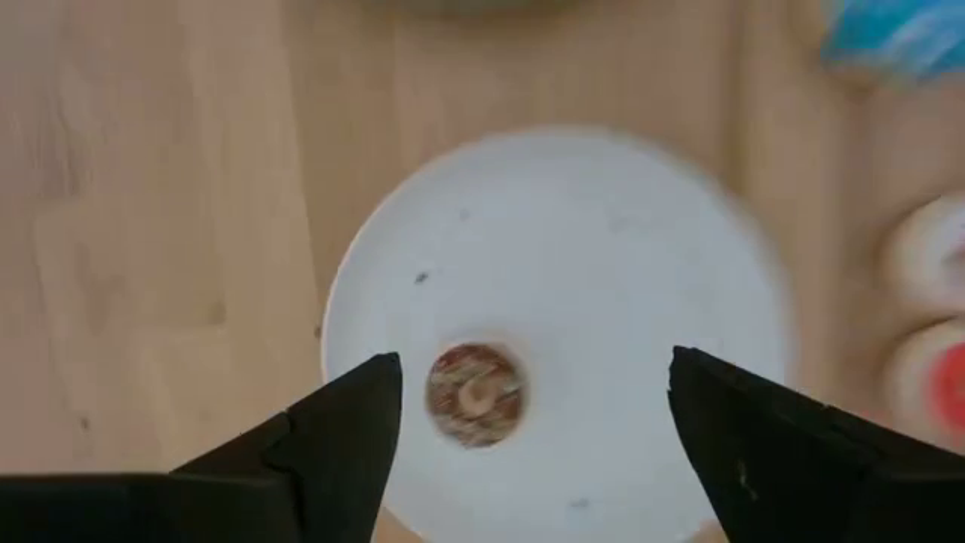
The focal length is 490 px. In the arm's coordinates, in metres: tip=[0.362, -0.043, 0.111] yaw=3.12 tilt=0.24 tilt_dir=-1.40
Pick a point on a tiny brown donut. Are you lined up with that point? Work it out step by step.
Tiny brown donut: at (475, 395)
Going straight down, the gripper lands at: (521, 291)
Error right in the picture ~ -0.021 m
Error up in the picture ~ -0.047 m
Picture right, in the arm's axes = (cos(yaw), sin(yaw)) = (cos(3.12), sin(3.12)) = (-1.000, 0.022)
Picture up, in the arm's axes = (-sin(yaw), cos(yaw)) = (-0.022, -1.000)
Move = error right * picture right + error up * picture up = -0.021 * (-1.000, 0.022) + (-0.047) * (-0.022, -1.000) = (0.022, 0.047) m
Target = tip + move = (0.362, -0.043) + (0.022, 0.047) = (0.384, 0.004) m
Distance to move = sqrt(0.022**2 + 0.047**2) = 0.052 m
Lined up (within 0.02 m)? 0.052 >= 0.02, so no
